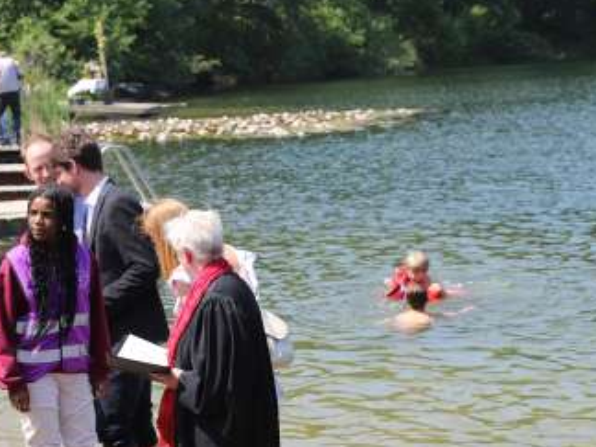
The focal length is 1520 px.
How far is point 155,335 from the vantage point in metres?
7.99

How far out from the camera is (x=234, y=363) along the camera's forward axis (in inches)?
263

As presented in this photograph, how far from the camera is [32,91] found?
81.2 feet

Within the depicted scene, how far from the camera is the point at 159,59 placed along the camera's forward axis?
5762 centimetres

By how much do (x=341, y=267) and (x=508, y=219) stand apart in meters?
4.74

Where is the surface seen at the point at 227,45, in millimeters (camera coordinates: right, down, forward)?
(-2985, -7509, 64272)

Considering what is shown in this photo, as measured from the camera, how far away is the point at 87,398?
7.44m

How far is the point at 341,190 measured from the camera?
87.1 feet

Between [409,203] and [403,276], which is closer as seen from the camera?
[403,276]

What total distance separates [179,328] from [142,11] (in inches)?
1975

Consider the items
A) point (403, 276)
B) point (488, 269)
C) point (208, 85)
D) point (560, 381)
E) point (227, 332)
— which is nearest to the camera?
point (227, 332)

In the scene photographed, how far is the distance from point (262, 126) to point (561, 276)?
24.2 meters

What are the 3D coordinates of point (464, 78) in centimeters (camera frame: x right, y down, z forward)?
(659, -576, 6116)

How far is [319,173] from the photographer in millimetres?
29390

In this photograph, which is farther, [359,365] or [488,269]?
[488,269]

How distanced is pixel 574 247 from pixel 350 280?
3.47m

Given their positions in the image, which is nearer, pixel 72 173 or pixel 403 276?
pixel 72 173

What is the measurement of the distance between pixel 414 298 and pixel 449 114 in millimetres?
28698

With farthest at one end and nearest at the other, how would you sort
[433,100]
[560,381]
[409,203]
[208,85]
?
[208,85]
[433,100]
[409,203]
[560,381]

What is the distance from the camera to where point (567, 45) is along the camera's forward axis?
76.4 metres

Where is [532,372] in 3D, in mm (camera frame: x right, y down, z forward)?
(1918, 1222, 12585)

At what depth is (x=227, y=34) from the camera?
64534 mm

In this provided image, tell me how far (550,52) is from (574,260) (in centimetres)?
5722
